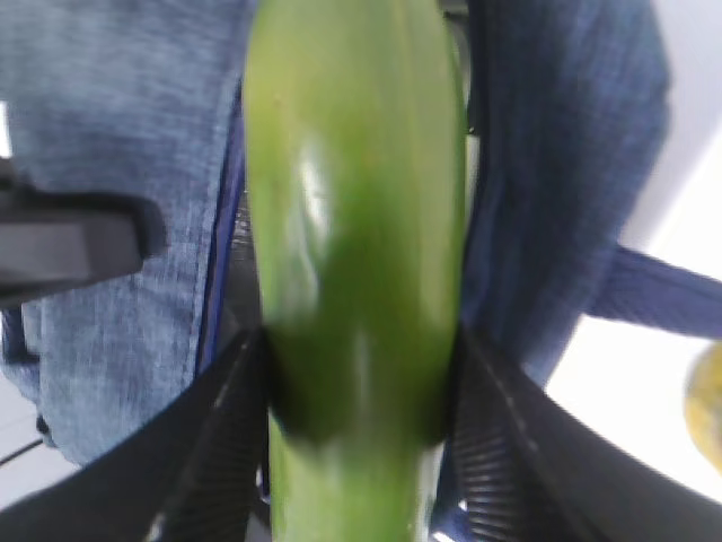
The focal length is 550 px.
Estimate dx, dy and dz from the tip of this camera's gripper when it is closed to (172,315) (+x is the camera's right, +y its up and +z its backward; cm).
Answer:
(-5.5, 0.6, -4.1)

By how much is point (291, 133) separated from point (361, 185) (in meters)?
0.01

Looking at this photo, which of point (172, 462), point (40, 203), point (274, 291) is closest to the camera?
point (172, 462)

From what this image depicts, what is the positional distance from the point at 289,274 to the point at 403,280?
0.02 m

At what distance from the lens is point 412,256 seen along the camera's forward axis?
9.1 centimetres

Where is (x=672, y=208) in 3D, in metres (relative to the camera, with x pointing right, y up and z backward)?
(0.116, 0.016, -0.210)

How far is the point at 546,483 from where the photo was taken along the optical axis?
6.6cm

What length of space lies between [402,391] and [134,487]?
0.05 meters

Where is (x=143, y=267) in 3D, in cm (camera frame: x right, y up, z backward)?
(-6.3, -0.5, -15.9)

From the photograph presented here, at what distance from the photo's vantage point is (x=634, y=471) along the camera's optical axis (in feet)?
0.23

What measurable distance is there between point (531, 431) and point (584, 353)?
206mm

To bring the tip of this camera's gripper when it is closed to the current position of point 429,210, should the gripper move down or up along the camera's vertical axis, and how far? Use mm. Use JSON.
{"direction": "up", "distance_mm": 32}

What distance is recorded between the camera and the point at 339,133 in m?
0.08

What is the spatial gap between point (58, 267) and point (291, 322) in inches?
3.00

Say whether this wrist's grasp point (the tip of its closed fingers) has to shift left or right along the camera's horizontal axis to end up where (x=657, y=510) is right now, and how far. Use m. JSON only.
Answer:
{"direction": "right", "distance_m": 0.033}

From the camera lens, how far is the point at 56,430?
175 mm

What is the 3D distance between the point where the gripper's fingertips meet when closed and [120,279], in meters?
0.08

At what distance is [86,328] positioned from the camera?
16.4 cm

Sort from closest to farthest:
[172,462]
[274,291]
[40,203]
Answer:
[172,462]
[274,291]
[40,203]

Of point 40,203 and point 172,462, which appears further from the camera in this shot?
point 40,203

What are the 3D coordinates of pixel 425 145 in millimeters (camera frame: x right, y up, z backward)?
(10, 17, -87)

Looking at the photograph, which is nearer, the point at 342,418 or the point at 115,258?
the point at 342,418

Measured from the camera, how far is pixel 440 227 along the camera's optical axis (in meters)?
0.09

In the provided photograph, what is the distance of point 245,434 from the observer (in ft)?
0.31

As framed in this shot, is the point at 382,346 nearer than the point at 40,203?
Yes

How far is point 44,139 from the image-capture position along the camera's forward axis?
0.14 meters
